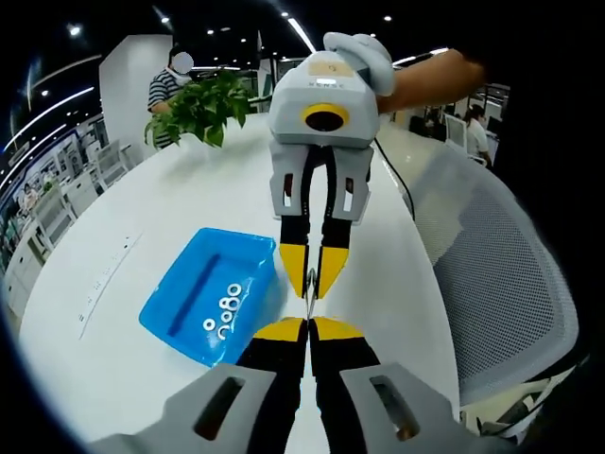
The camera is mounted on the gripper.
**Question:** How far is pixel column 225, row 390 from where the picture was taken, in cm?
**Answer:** 4.4 centimeters.

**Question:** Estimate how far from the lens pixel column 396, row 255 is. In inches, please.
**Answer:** 11.5 inches.

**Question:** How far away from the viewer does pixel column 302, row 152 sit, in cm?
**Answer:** 15.4 centimeters.

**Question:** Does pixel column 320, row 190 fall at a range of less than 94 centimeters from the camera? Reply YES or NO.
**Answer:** YES.

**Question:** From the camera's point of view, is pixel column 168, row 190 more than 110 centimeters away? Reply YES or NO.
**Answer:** NO.

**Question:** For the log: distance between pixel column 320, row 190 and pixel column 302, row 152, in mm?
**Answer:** 294 millimeters.

